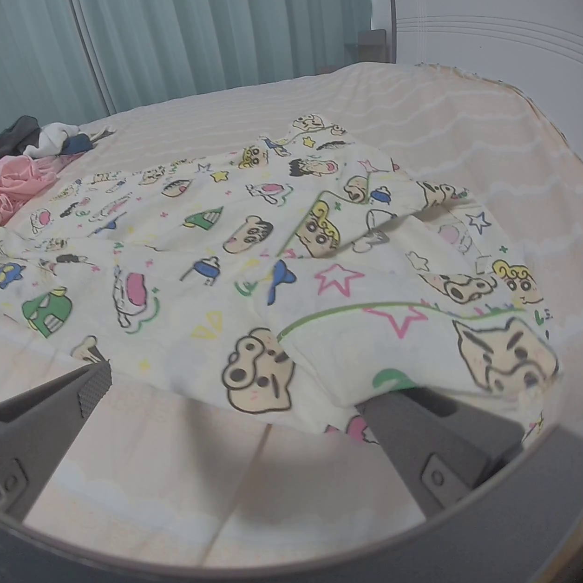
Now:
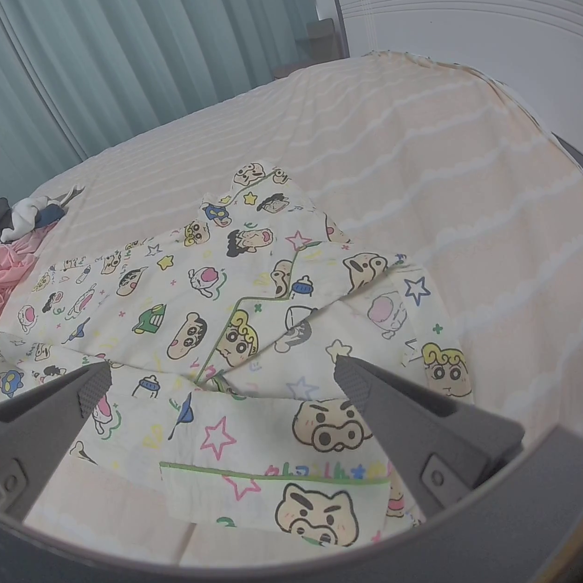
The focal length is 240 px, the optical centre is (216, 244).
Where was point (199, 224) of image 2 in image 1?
[259, 149]
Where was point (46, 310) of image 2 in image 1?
[65, 215]
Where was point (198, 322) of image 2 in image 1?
[260, 224]
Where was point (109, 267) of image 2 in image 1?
[150, 179]
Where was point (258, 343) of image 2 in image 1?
[339, 238]
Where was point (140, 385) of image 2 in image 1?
[194, 268]
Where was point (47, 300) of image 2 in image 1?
[67, 208]
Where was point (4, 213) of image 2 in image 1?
[32, 131]
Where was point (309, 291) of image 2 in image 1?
[387, 201]
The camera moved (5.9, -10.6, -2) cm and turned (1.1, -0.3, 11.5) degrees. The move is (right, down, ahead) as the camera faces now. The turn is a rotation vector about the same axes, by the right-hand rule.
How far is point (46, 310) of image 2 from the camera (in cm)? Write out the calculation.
In image 1: (65, 215)
Lens distortion: too large to triangulate
Estimated depth ≈ 36.2 cm
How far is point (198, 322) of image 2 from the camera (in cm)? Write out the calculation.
In image 1: (260, 224)
Lens distortion: small
With the camera's turn undone = (260, 224) rotated by (-1.1, 0.3, -11.5) degrees = (257, 220)
Shift in y = 220 − 322 = -102 px
Pixels from centre = 220 − 244 = -24 px
Depth = (focal length × move down − pixels from centre × move ahead) / shift = (240 × (-10.6) − (-24) × (-2)) / (-102) = (-2544 − 48) / (-102) = -2592 / (-102) = 25.4 cm
